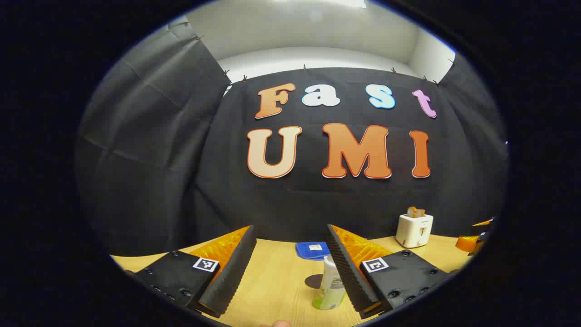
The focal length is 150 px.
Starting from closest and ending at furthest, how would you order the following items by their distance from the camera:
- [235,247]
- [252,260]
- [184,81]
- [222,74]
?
[235,247]
[252,260]
[184,81]
[222,74]

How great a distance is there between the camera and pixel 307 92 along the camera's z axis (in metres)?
0.796

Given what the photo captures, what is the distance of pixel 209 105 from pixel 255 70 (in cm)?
54.9

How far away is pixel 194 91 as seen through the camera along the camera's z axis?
61.5 centimetres

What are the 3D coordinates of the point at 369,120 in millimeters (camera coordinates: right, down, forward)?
(438, -292, 687)

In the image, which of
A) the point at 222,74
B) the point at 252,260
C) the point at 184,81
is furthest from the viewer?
the point at 222,74

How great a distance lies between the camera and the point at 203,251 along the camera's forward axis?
0.249ft

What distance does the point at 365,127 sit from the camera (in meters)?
0.674

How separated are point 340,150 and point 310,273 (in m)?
0.602

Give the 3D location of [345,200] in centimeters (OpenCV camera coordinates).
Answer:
(25.2, 18.3, 62.6)

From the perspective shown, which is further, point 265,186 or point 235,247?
point 265,186

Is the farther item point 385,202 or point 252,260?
point 385,202

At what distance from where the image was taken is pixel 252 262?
1.280 feet

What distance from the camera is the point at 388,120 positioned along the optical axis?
657 mm

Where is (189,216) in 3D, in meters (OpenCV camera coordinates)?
(-0.575, 0.321, 0.628)

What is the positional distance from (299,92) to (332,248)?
93.4 cm

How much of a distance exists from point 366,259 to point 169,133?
823 mm

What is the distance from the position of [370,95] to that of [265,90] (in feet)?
2.261

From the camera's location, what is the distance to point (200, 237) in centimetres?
65.1

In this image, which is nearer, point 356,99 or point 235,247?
point 235,247

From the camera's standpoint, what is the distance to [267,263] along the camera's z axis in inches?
15.56

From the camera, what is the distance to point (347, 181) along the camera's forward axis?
2.090 feet

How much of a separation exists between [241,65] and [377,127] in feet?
4.139
